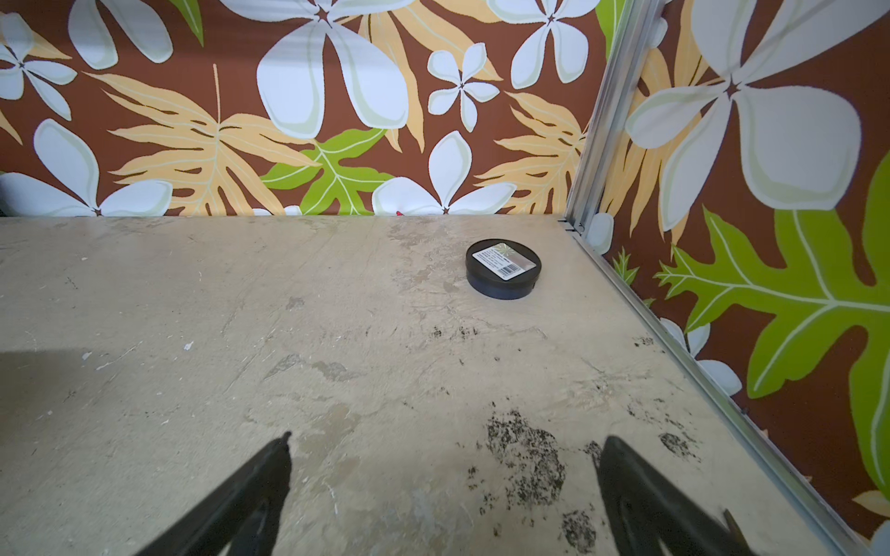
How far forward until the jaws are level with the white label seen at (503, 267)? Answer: approx. 23.9 cm
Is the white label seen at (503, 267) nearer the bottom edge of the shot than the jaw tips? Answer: no
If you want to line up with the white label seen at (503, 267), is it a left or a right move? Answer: right
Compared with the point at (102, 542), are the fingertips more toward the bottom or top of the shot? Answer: top
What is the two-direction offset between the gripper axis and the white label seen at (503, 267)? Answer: right by 6.2 cm; down by 5.2 cm
